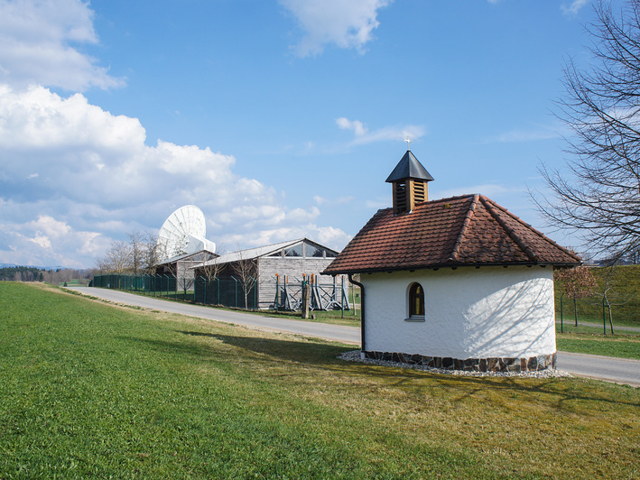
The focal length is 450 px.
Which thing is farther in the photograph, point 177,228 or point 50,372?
point 177,228

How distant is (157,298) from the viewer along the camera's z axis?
39566 millimetres

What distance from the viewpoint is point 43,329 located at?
1246 centimetres

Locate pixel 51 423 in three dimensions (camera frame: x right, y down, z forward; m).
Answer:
(-3.31, 2.27, 5.58)

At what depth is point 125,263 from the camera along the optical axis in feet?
234

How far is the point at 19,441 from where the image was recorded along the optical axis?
500 centimetres

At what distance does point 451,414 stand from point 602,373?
6.65 metres

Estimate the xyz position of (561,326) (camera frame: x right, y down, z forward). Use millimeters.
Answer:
(11950, 4263, 21998)

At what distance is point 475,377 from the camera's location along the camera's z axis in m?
9.89

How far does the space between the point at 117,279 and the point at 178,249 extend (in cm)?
960

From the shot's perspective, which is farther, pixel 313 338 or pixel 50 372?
pixel 313 338

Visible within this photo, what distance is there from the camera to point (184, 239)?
54.3m

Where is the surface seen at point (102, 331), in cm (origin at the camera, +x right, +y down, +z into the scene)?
(-645, 272, 1340)

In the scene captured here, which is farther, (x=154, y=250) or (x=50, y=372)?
(x=154, y=250)

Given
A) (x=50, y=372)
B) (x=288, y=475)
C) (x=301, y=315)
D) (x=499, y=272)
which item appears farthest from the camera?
(x=301, y=315)

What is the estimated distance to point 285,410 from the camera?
6.86 metres

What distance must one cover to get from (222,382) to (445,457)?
15.0ft

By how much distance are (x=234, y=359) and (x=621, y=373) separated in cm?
989

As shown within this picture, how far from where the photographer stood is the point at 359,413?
22.9 feet

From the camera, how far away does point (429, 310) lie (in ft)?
35.8

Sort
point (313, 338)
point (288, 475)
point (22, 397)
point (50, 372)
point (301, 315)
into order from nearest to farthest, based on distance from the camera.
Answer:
point (288, 475)
point (22, 397)
point (50, 372)
point (313, 338)
point (301, 315)

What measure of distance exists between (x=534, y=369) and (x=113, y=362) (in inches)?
366

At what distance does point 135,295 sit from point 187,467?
3977 centimetres
